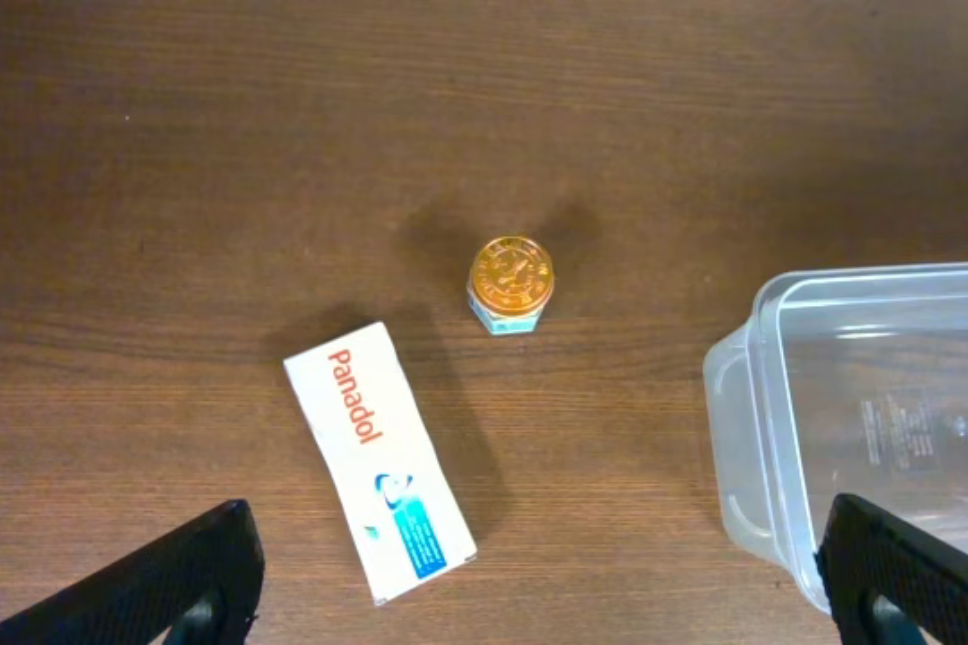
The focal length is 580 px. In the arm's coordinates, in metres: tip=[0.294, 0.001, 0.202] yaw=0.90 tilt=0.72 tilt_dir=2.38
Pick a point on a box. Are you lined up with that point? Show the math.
Box: pixel (348, 378)
Spot straight below the gripper: (510, 496)
Offset right in the image ≈ -0.078 m
Offset up in the image ≈ 0.054 m
Image right, in the arm's axes = (cos(yaw), sin(yaw)) = (cos(0.90), sin(0.90)) = (0.622, 0.783)
Image up, in the arm's axes = (-sin(yaw), cos(yaw)) = (-0.783, 0.622)
Move = offset right · image right + offset up · image up = -0.078 · (0.622, 0.783) + 0.054 · (-0.783, 0.622) = (-0.091, -0.027) m
New position = tip + move = (0.294, 0.001) + (-0.091, -0.027) = (0.203, -0.026) m
Distance to move = √((-0.091)² + (-0.027)²) = 0.095 m
Lined up (within 0.02 m)? 0.095 ≥ 0.02, so no
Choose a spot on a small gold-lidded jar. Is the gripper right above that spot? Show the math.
Small gold-lidded jar: pixel (511, 275)
Spot straight below the gripper: (510, 496)
Offset right in the image ≈ -0.003 m
Offset up in the image ≈ 0.101 m
Image right, in the arm's axes = (cos(yaw), sin(yaw)) = (cos(0.90), sin(0.90)) = (0.622, 0.783)
Image up, in the arm's axes = (-sin(yaw), cos(yaw)) = (-0.783, 0.622)
Move = offset right · image right + offset up · image up = -0.003 · (0.622, 0.783) + 0.101 · (-0.783, 0.622) = (-0.081, 0.060) m
New position = tip + move = (0.294, 0.001) + (-0.081, 0.060) = (0.213, 0.061) m
Distance to move = √((-0.081)² + 0.060²) = 0.101 m
Lined up (within 0.02 m)? 0.101 ≥ 0.02, so no
